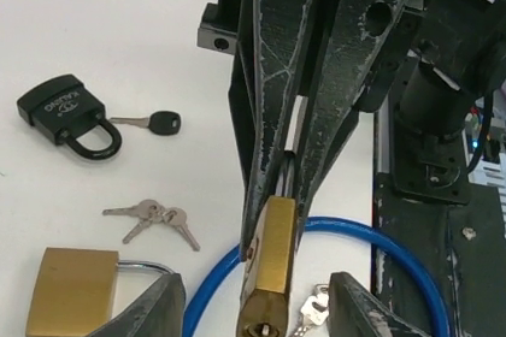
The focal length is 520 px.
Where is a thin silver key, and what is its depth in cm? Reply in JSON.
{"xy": [313, 312], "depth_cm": 37.3}
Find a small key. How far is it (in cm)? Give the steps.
Location: (160, 122)
Edge pixels: (113, 123), (180, 123)
Apparent size = 180 - 113 = 67 px
Physical size ≈ 5.9 cm
Distance = focal length · physical size / apparent size = 520 · 5.9 / 67 = 45.8 cm
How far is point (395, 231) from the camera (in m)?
0.43
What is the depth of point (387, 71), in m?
0.19
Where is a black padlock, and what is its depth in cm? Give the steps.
Location: (62, 110)
Edge pixels: (53, 141), (96, 97)
Apparent size = √((96 - 53)² + (141 - 97)²) = 62 px
Physical size ≈ 5.3 cm
Distance = focal length · physical size / apparent size = 520 · 5.3 / 62 = 44.5 cm
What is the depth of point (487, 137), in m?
0.52
